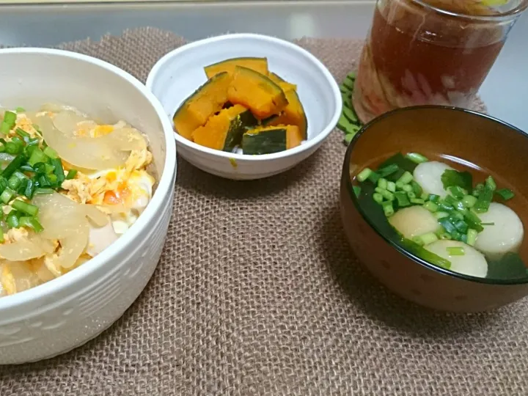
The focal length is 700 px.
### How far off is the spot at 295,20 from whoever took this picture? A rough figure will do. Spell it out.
five hundred thirty millimetres

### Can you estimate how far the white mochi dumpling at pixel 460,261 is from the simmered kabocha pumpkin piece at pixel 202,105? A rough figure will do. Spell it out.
one hundred sixty-two millimetres

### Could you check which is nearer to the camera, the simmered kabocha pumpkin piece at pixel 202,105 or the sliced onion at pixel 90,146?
the sliced onion

